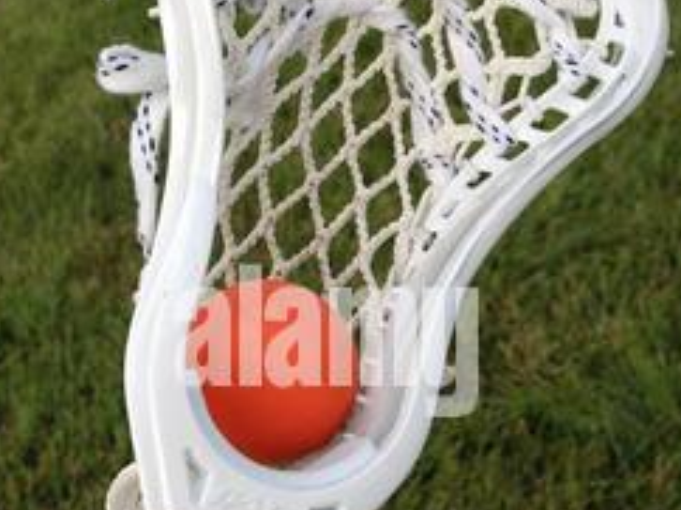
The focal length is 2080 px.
the lacrosse stick mesh net at (370, 23) camera distance	30.4in.
the orange lacrosse ball at (274, 367) depth value	26.5in.
camera range to the point at (668, 384)	40.1in.
the point at (330, 395) distance from viewpoint	26.5in.
the point at (451, 260) depth from viewpoint	27.6in.
the point at (505, 184) range from camera	28.2in.
